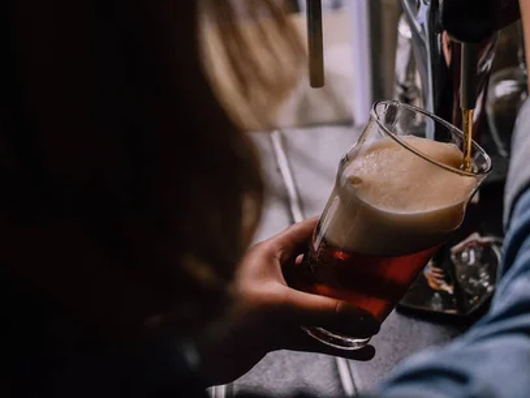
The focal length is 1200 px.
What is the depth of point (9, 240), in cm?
52.2
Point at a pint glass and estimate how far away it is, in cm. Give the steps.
Pixel: (388, 210)
Edges: (318, 338), (440, 119)
Apparent size = √((440 − 318)² + (338 − 119)²) = 251 px
True size ≈ 14.2 cm
Distance = focal length × true size ÷ apparent size = 1200 × 14.2 ÷ 251 = 67.9 cm
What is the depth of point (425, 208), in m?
0.67
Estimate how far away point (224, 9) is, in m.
0.58
